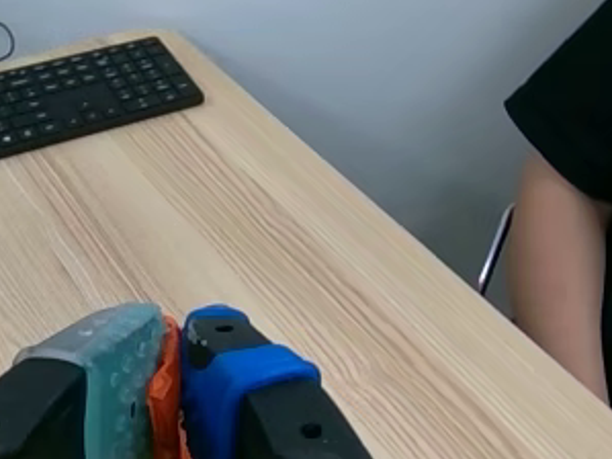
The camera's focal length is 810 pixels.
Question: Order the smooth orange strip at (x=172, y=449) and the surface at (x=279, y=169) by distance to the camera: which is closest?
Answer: The smooth orange strip at (x=172, y=449).

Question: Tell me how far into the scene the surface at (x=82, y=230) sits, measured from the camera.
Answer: Roughly 64.5 centimetres.

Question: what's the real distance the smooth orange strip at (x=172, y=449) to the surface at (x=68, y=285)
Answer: Roughly 50.2 centimetres.

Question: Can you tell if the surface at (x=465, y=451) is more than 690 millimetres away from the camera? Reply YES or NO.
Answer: NO.

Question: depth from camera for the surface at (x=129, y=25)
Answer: Roughly 91.5 centimetres.

